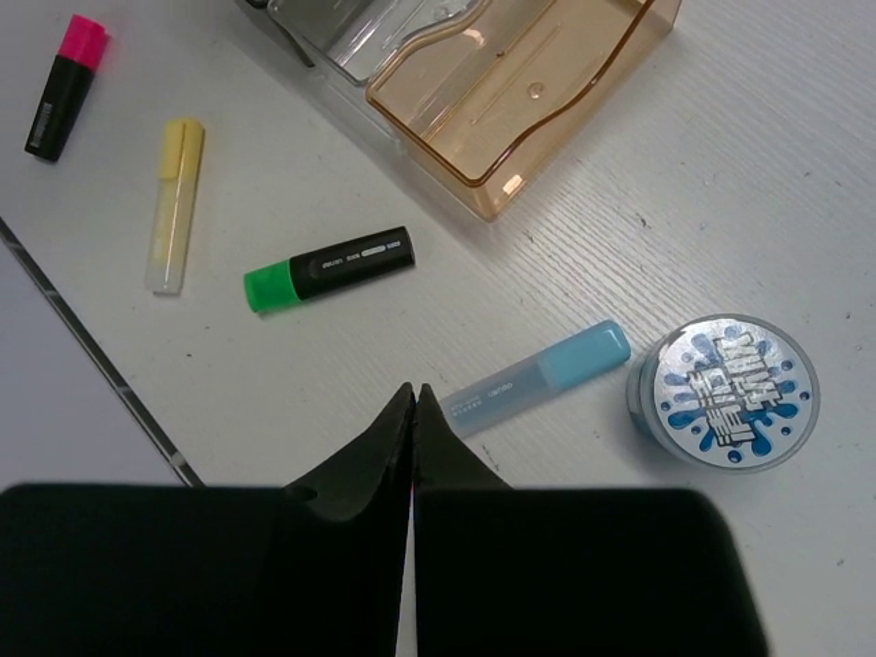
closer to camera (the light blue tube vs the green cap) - The light blue tube
